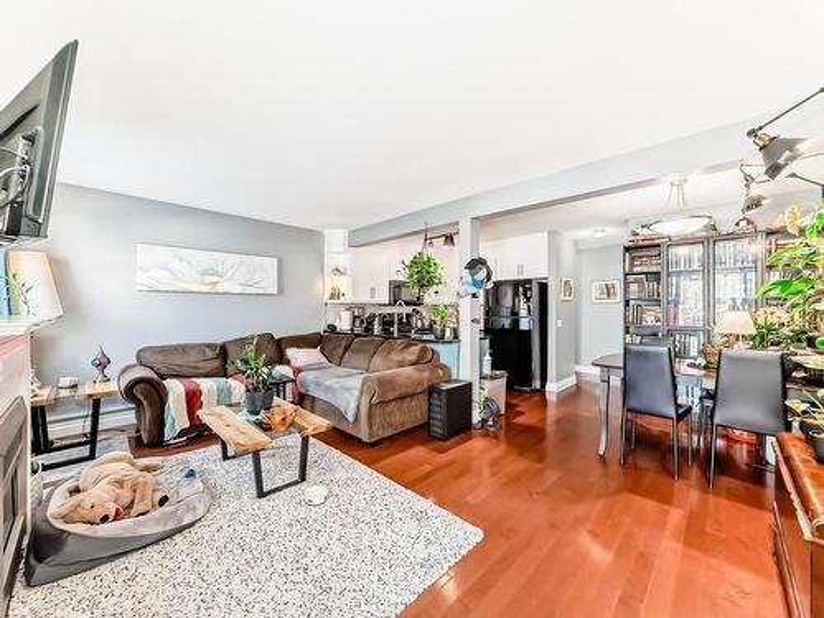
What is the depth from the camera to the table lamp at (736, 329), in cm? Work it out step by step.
Opposite edges: (716, 329), (755, 329)
True size across the line of sight ≈ 32.0 cm
Size in pixels = 755 - 716 = 39 px
Focal length ≈ 350 px
Depth = focal length · true size / size in pixels = 350 · 32.0 / 39 = 287.2 cm
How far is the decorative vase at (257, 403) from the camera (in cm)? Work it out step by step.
Opposite edges: (244, 402), (273, 402)
True size across the line of sight ≈ 21.9 cm
Size in pixels = 273 - 244 = 29 px
Depth = focal length · true size / size in pixels = 350 · 21.9 / 29 = 264.3 cm
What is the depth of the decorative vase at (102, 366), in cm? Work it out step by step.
Opposite edges: (99, 347), (109, 380)
True size across the line of sight ≈ 31.6 cm
Size in pixels = √((109 - 99)² + (380 - 347)²) = 34 px
Depth = focal length · true size / size in pixels = 350 · 31.6 / 34 = 325.3 cm
